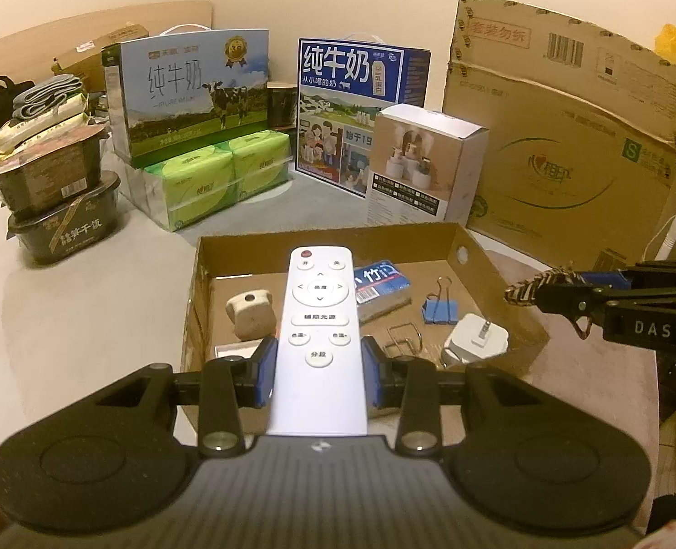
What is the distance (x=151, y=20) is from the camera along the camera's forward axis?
106.0 cm

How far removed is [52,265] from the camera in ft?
1.24

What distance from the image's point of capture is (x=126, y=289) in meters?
0.36

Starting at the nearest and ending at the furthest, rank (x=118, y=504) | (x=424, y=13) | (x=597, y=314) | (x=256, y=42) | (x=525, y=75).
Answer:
1. (x=118, y=504)
2. (x=597, y=314)
3. (x=525, y=75)
4. (x=256, y=42)
5. (x=424, y=13)

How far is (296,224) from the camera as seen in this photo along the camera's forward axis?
1.673ft

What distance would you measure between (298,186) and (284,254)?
255 mm

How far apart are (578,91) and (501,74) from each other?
0.389ft

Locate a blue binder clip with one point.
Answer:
(440,307)

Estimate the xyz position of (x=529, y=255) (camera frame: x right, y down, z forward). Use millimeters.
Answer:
(319, -29, 498)

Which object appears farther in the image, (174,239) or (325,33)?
(325,33)

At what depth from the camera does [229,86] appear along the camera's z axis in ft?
1.56

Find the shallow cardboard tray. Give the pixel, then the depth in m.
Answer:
[330, 235], 0.396 m

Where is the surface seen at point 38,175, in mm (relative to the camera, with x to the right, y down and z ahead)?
(-399, -129, 305)

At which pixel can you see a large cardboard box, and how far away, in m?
[571,146], 0.374 m

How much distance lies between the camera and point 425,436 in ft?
0.21

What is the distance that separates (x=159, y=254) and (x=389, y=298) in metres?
0.31

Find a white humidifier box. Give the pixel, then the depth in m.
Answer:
(425, 164), 0.409 m

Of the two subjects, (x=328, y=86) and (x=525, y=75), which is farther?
(x=328, y=86)

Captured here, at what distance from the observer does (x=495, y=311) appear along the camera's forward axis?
0.36m

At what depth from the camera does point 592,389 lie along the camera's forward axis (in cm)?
30.1

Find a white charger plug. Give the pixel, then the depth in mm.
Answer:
[477,339], 316 mm

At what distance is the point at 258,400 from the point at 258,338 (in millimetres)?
236

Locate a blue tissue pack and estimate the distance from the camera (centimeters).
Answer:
(382, 287), 36.6 centimeters
